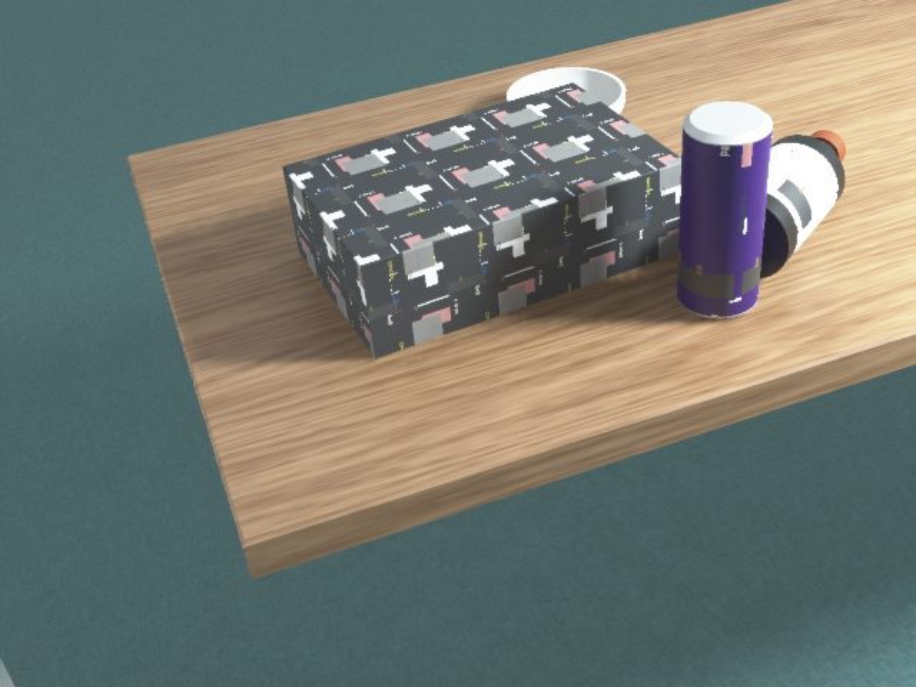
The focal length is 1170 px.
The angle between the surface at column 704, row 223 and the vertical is 0°.
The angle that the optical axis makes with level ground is 37°.
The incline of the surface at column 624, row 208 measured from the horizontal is 90°.
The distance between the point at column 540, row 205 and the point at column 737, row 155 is 13.3 cm.
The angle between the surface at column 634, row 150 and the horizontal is 0°.
